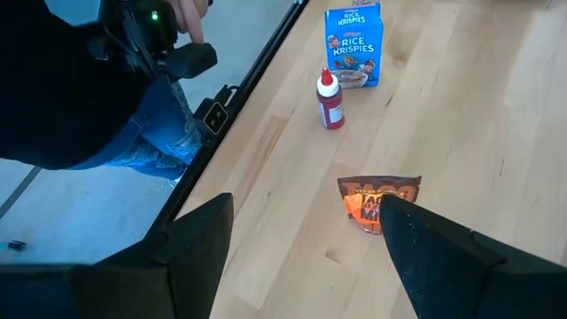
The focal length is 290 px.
Input: How far into the scene is the spot at pixel (512, 230), counting from the camera in millimeters? Use a full sentence.
Output: The z-distance from the camera to the spot at pixel (512, 230) is 336 millimeters.
Input: The spot at pixel (97, 168) and the spot at pixel (512, 230): distance in millimeters? Use a full sentence.
Output: From the spot at pixel (97, 168) to the spot at pixel (512, 230) it is 1902 millimeters.
Input: Is the spot at pixel (97, 168) nearer to the camera than the spot at pixel (344, 149), or the other way round? Use a full sentence.
Output: Between the spot at pixel (344, 149) and the spot at pixel (97, 168), the lens is nearest to the spot at pixel (344, 149).
Input: Which one is closer up, the spot at pixel (330, 250) or the spot at pixel (295, 175)? Use a full sentence.
Output: The nearer to the camera, of the spot at pixel (330, 250) and the spot at pixel (295, 175), is the spot at pixel (330, 250).
Input: I'd like the distance from the camera to the spot at pixel (395, 140). (Unit: millimeters) Use a full sentence.
Output: The camera's distance to the spot at pixel (395, 140) comes out to 418 millimeters.
Input: What's the depth to the spot at pixel (497, 127) in millimeters? Use a full sentence.
Output: The distance between the lens and the spot at pixel (497, 127) is 390 millimeters.
